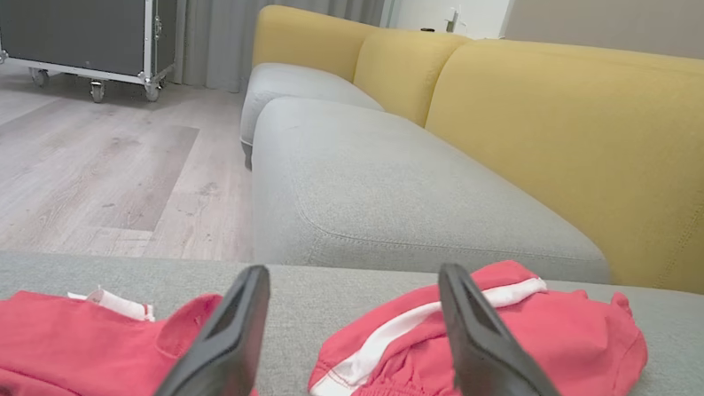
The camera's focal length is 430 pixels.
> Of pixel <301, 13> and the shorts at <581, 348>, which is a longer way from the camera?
Pixel <301, 13>
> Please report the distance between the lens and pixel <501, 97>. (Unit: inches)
48.0 inches
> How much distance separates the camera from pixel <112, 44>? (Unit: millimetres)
2179 millimetres
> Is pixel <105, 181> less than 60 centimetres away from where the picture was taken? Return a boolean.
False
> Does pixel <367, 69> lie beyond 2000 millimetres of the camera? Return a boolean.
True
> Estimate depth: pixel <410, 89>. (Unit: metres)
1.800 metres
